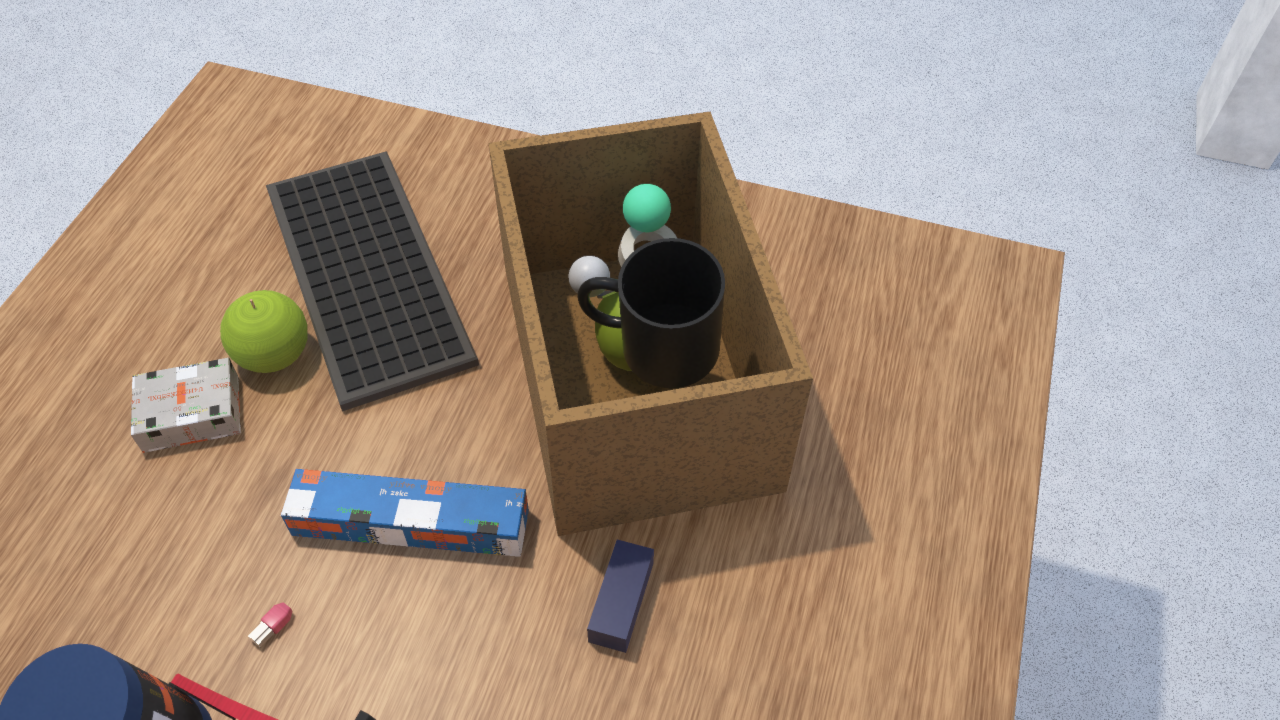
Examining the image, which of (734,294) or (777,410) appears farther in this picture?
(734,294)

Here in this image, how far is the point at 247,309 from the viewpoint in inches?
38.49

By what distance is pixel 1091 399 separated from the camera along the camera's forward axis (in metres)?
1.79

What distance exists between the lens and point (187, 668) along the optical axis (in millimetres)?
855

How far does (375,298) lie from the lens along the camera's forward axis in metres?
1.06

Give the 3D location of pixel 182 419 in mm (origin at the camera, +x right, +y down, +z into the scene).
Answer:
(-396, 51, 955)

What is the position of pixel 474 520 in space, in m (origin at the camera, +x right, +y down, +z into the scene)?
(-0.134, 0.130, 0.892)

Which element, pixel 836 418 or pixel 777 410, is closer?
pixel 777 410

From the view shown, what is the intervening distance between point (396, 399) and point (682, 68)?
4.739ft

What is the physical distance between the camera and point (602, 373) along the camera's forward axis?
102.2 cm

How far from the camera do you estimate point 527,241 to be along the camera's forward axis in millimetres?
1055

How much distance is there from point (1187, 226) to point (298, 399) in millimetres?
1679

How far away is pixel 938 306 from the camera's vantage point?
3.534 ft

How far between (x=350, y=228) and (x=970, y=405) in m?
0.63

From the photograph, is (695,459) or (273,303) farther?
(273,303)

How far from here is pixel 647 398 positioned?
80.4 cm

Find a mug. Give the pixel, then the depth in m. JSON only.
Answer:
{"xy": [667, 298], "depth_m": 0.955}

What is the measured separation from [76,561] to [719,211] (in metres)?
0.61

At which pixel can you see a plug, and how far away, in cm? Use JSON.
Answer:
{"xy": [271, 623], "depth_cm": 86.4}
